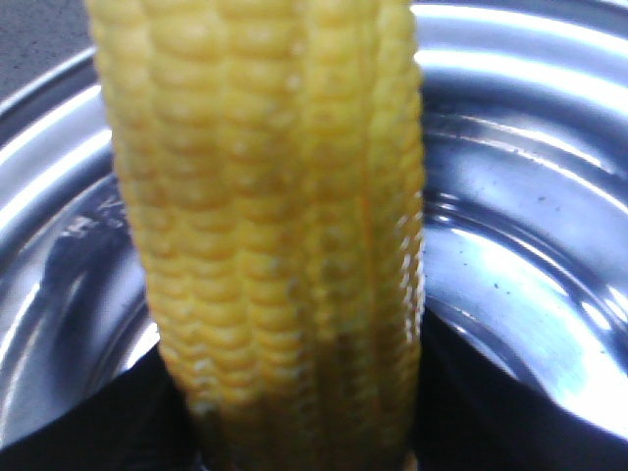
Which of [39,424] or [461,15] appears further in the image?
[39,424]

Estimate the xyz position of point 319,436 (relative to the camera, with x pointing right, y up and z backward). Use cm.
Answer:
(0.3, -3.9, -8.6)

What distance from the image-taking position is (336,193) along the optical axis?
70 millimetres

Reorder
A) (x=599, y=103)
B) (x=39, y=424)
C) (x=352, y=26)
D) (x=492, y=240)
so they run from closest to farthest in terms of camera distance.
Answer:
(x=352, y=26), (x=599, y=103), (x=39, y=424), (x=492, y=240)

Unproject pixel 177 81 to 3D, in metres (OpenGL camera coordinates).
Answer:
(-0.017, 0.018, -0.066)

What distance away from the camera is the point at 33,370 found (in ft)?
0.42

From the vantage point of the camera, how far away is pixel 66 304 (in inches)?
5.13

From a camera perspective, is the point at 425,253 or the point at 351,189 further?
the point at 425,253

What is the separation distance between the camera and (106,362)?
0.484 feet

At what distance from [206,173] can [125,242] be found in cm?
7.8

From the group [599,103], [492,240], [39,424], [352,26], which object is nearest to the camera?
[352,26]

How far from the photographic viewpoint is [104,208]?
0.400ft

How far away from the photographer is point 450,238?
0.16 meters

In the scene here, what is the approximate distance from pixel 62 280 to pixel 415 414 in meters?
0.09

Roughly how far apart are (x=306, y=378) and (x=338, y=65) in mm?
50

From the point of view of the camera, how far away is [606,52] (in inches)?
4.03

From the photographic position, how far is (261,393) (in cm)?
8.3

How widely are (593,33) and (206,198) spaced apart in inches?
3.53

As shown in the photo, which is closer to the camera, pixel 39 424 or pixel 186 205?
pixel 186 205

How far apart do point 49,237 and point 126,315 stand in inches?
1.58

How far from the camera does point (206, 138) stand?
66mm

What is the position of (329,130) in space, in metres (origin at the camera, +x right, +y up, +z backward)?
(0.004, 0.011, -0.067)
